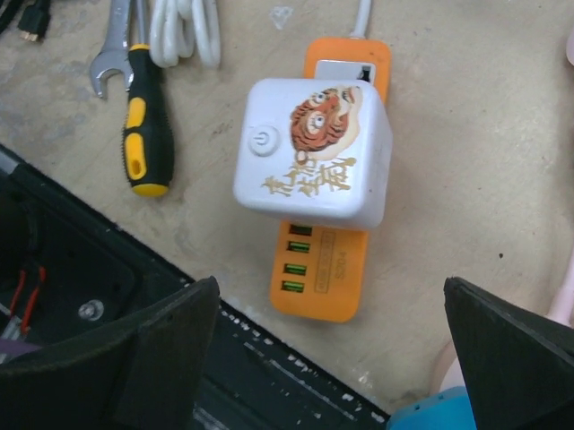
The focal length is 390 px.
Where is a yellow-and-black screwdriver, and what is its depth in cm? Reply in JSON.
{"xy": [148, 133], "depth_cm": 23.7}
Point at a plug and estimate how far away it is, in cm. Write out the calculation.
Location: (34, 20)
Edge pixels: (19, 21), (49, 21)
Span in the image = 49 - 19 = 30 px
True span ≈ 2.1 cm
Depth = focal length · true span / span in the image = 390 · 2.1 / 30 = 27.3 cm
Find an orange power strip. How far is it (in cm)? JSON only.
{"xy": [319, 260], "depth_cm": 20.6}
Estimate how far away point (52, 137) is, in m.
0.277
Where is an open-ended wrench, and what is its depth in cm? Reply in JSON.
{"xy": [111, 60], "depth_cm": 26.7}
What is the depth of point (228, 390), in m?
0.237
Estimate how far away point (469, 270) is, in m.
0.227
